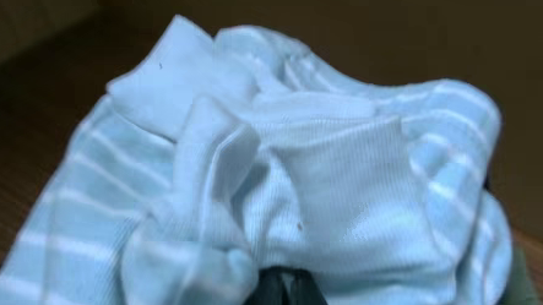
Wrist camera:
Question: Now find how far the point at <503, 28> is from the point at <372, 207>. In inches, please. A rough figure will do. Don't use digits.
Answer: six inches

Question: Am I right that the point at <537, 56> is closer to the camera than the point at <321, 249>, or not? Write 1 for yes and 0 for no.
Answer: 0

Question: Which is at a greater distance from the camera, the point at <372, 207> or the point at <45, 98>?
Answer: the point at <45, 98>

